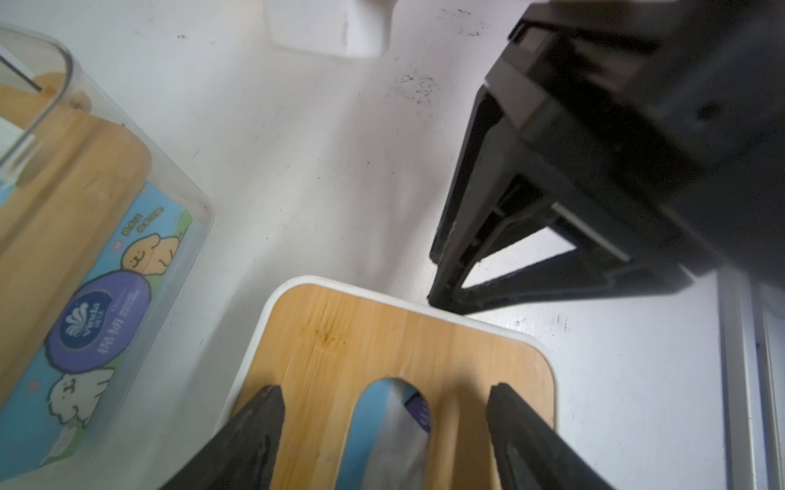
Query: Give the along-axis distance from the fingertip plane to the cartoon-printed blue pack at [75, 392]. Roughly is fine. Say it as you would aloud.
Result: three centimetres
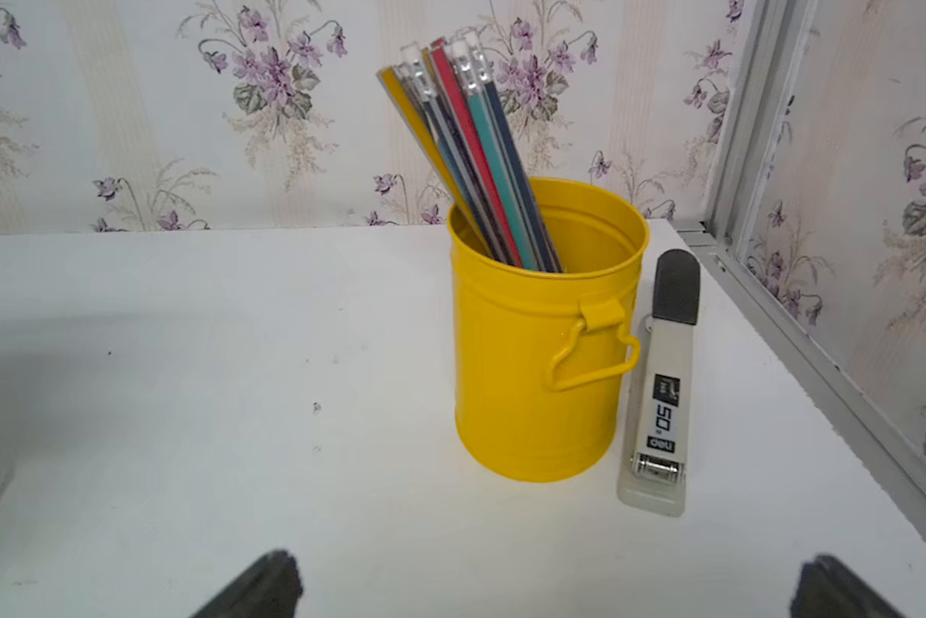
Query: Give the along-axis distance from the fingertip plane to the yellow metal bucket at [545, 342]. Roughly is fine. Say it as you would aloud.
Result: thirteen centimetres
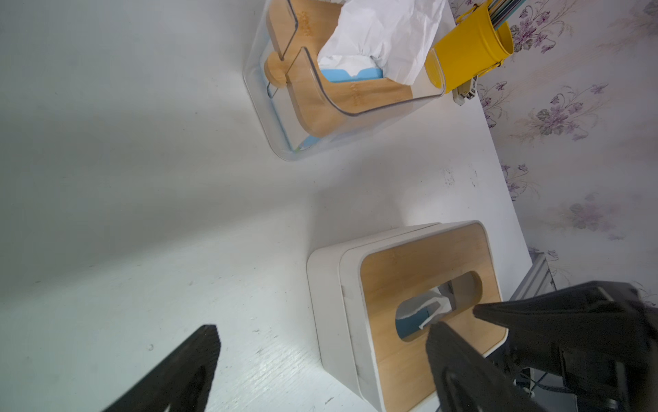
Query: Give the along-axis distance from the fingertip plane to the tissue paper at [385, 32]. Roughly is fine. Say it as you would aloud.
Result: twenty-two centimetres
